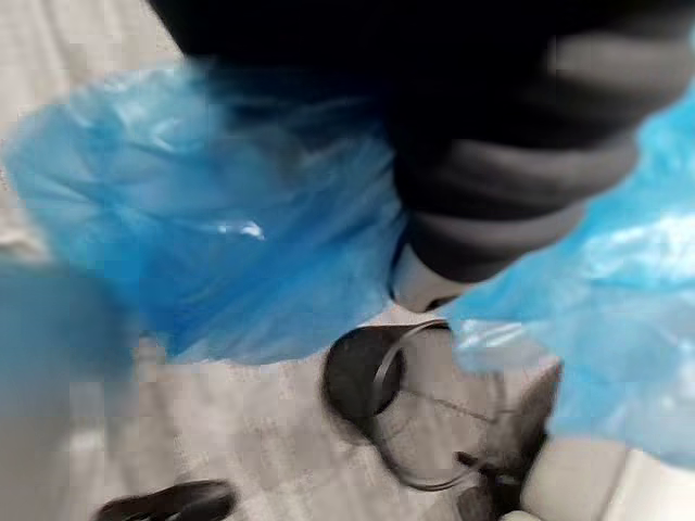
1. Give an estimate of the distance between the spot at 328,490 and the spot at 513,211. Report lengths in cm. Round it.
about 73 centimeters
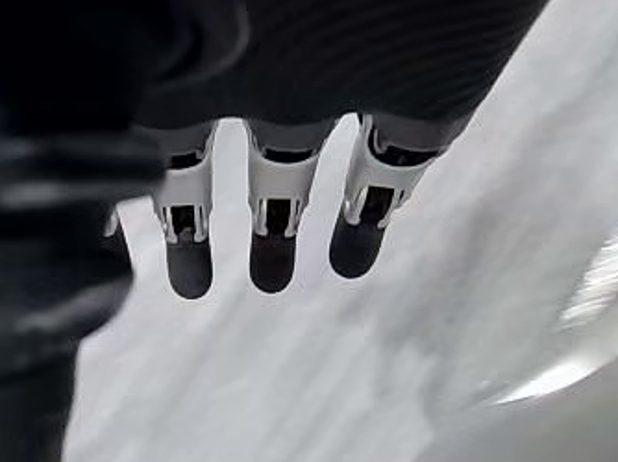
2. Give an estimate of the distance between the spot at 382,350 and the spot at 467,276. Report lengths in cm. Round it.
about 10 centimeters
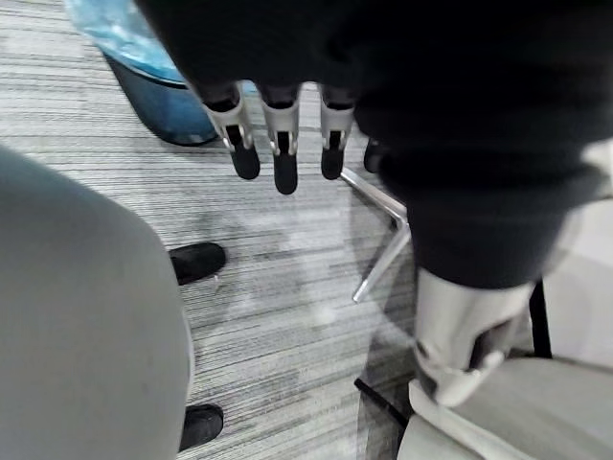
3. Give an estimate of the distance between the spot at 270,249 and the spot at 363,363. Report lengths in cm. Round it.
about 35 centimeters
